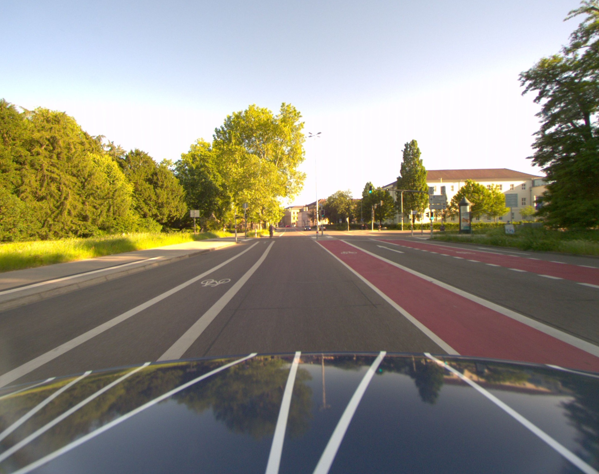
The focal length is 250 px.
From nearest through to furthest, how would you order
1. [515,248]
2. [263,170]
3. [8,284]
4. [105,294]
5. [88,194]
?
[105,294] → [8,284] → [515,248] → [88,194] → [263,170]

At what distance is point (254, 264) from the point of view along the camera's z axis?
10.9 meters

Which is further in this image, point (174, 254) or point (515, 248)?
point (515, 248)

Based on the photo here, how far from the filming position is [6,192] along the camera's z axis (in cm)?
2416

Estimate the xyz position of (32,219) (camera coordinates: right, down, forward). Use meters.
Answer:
(-29.06, -1.89, 27.12)

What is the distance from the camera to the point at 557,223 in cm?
1914

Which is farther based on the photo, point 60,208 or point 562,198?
point 60,208

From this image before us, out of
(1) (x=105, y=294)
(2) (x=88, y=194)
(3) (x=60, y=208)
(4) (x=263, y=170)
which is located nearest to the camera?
(1) (x=105, y=294)

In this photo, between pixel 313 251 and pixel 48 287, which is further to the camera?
pixel 313 251

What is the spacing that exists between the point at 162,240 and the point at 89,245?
6.72 meters

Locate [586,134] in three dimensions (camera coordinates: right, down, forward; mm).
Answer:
(20697, -7368, 17887)

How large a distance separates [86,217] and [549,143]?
1965 inches

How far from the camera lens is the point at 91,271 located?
9.57m

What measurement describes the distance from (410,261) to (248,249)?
11413 mm

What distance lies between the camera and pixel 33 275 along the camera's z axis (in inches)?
355

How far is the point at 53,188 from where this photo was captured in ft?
92.8

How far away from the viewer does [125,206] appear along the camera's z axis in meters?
34.5

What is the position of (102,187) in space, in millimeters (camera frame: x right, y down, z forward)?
(-25833, -6563, 32571)

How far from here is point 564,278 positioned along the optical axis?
24.2 ft

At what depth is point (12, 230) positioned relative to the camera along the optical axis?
25.7 meters

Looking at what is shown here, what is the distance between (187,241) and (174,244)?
2.67 meters

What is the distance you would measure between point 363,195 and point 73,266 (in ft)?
232

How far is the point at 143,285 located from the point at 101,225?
1289 inches
